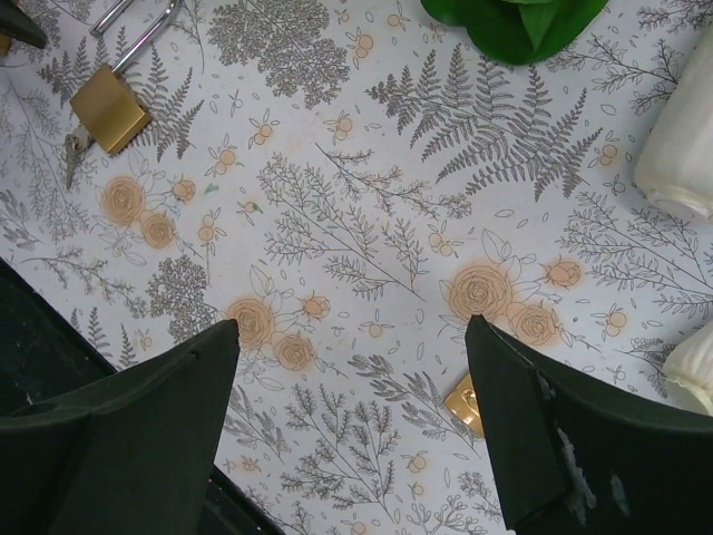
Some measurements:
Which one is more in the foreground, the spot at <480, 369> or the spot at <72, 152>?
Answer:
the spot at <480, 369>
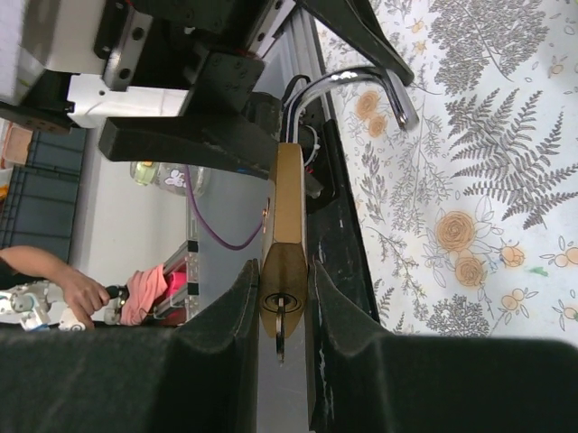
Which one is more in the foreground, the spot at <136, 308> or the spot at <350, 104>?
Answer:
the spot at <350, 104>
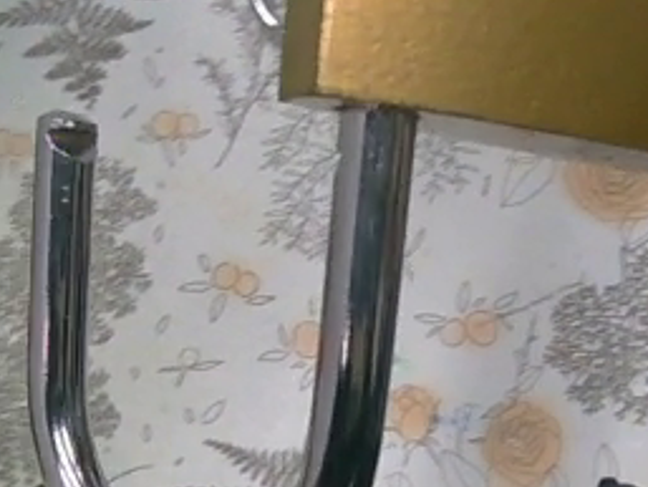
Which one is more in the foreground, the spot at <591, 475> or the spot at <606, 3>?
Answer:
the spot at <606, 3>
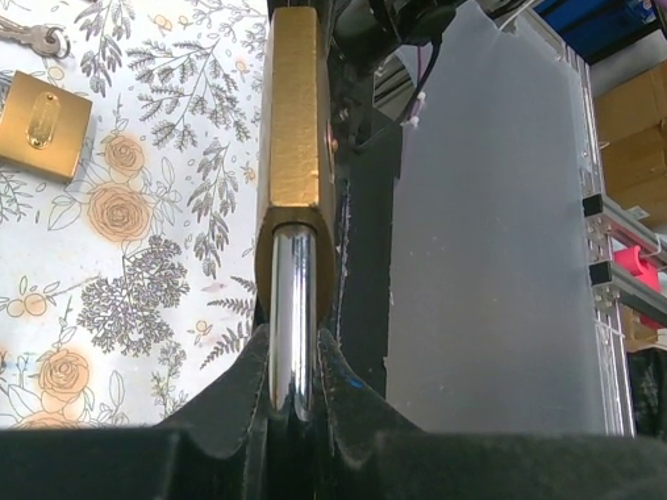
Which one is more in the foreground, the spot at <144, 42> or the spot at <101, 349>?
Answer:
the spot at <101, 349>
